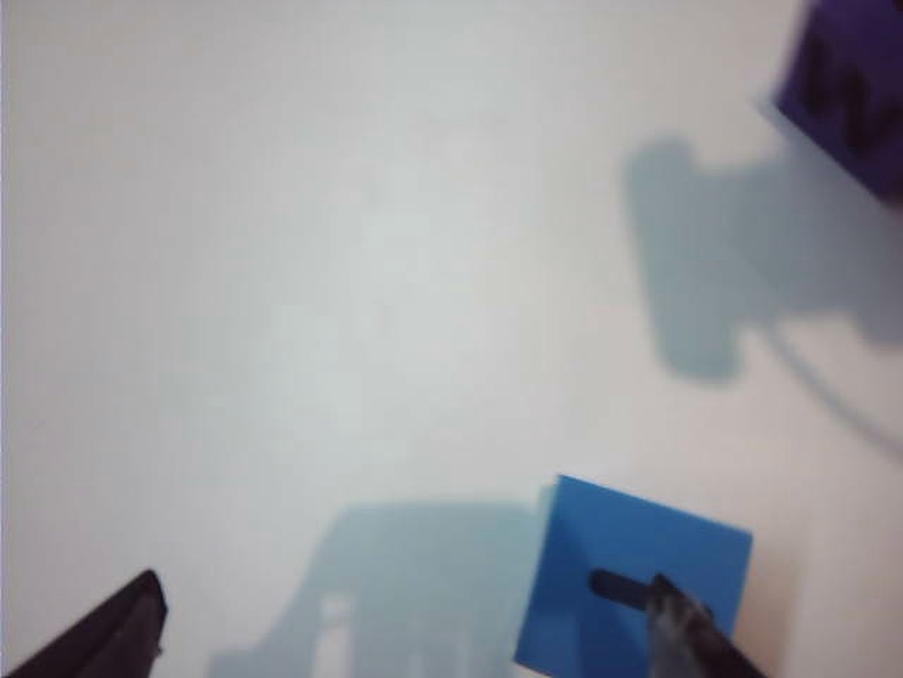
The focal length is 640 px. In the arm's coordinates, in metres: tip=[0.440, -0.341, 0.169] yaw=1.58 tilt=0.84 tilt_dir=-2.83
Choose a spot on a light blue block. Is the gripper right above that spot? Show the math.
Light blue block: pixel (635, 579)
Going straight down, the gripper lands at: (523, 569)
Gap right in the picture ≈ 0.029 m
Gap up in the picture ≈ -0.001 m
Picture right, in the arm's axes = (cos(yaw), sin(yaw)) = (cos(1.58), sin(1.58)) = (-0.009, 1.000)
Picture up, in the arm's axes = (-sin(yaw), cos(yaw)) = (-1.000, -0.009)
Move = gap right · picture right + gap up · picture up = 0.029 · (-0.009, 1.000) + (-0.001) · (-1.000, -0.009) = (0.001, 0.029) m
Goal = tip + move = (0.440, -0.341) + (0.001, 0.029) = (0.441, -0.312) m
Distance to move = √(0.001² + 0.029²) = 0.029 m
Lined up (within 0.02 m)? 0.029 ≥ 0.02, so no
